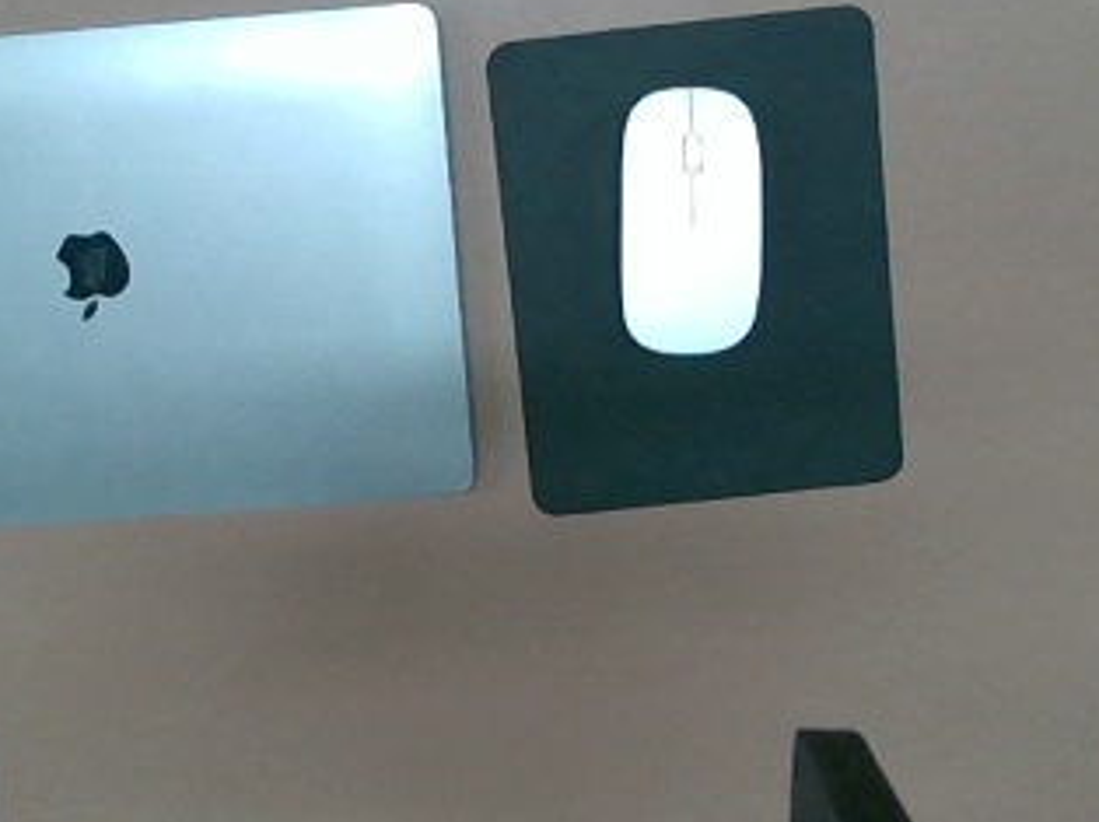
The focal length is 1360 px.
Please, the length of the white mouse?
[1] 31 centimetres
[2] 11 centimetres
[3] 51 centimetres
[4] 19 centimetres
2
Measure the width of the white mouse from the image.
[1] 2 centimetres
[2] 3 centimetres
[3] 6 centimetres
[4] 11 centimetres
3
Give the depth of the laptop relative to the camera.
[1] 196 centimetres
[2] 58 centimetres
[3] 106 centimetres
[4] 361 centimetres
2
what is distance of the white mouse to the camera
[1] 91 centimetres
[2] 221 centimetres
[3] 141 centimetres
[4] 58 centimetres
4
